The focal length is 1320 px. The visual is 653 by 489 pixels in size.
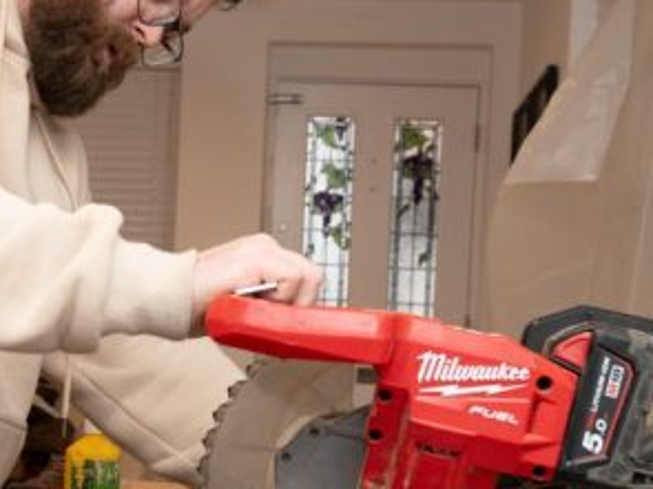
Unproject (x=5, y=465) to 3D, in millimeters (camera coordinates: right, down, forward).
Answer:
(-322, 223, 1297)

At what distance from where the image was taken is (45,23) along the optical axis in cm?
133

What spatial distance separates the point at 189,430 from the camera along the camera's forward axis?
4.96 feet

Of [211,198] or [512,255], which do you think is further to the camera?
[211,198]

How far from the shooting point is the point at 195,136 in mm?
6041

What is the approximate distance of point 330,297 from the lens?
612 centimetres

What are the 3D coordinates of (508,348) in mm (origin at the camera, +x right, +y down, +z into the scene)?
(123, 72, 925)

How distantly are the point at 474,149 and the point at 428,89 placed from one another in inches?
13.5

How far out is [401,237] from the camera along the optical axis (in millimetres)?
6148

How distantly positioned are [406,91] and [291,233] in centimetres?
82

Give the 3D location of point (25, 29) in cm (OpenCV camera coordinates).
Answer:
(-30, -22, 133)

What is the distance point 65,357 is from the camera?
1.51 m

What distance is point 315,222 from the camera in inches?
243

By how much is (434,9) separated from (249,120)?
960mm

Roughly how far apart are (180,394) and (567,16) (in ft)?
10.5

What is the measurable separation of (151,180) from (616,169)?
4.03 m

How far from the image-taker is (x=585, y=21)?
4299 mm

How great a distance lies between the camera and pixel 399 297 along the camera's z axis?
6178mm

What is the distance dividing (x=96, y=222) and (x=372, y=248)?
5.17m

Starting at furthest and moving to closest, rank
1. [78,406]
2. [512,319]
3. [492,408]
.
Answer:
1. [512,319]
2. [78,406]
3. [492,408]

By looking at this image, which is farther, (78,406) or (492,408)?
(78,406)

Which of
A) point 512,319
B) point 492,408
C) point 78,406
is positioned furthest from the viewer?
point 512,319

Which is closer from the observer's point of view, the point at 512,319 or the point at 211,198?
the point at 512,319
